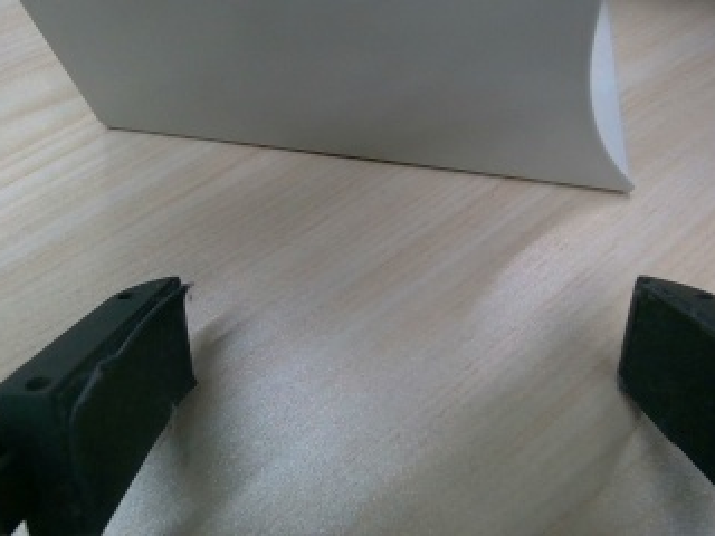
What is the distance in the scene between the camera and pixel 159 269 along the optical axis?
0.114m

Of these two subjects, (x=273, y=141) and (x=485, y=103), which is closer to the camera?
(x=485, y=103)

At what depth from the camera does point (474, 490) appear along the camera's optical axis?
92mm

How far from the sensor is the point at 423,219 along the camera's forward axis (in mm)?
120

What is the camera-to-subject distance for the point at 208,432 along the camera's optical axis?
0.097 m

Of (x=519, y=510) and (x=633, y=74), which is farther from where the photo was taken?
(x=633, y=74)

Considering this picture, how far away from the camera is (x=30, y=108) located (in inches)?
5.43

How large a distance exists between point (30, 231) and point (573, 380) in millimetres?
131

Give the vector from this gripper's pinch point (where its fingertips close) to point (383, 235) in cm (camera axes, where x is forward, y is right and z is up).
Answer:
(0.5, -0.3, 1.5)

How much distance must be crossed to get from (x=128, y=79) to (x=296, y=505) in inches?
4.08

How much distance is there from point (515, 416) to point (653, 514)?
0.097 feet

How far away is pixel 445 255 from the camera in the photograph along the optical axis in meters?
0.116

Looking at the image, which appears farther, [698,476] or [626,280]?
[626,280]

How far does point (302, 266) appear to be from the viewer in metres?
0.114

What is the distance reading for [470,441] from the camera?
9.6cm

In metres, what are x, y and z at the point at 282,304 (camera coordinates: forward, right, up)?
(0.110, -0.017, -0.008)

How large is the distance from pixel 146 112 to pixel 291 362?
7.6 cm

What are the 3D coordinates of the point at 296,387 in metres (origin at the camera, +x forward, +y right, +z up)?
(0.101, -0.013, -0.025)

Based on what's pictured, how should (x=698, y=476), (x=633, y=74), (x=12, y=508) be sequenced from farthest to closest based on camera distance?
(x=633, y=74) → (x=698, y=476) → (x=12, y=508)

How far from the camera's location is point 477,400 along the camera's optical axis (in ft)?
0.327

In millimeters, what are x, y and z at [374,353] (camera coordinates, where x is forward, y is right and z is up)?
(104, 4, -18)

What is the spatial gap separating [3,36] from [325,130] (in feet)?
0.378

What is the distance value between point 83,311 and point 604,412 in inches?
4.50

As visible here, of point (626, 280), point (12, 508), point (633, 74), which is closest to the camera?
point (12, 508)

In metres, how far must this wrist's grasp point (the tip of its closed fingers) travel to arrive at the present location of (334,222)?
0.025

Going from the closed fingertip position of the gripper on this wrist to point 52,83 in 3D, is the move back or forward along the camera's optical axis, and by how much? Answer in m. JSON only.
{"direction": "forward", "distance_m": 0.029}

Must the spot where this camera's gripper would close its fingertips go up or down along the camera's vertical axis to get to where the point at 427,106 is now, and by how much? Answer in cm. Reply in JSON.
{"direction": "up", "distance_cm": 4.4}
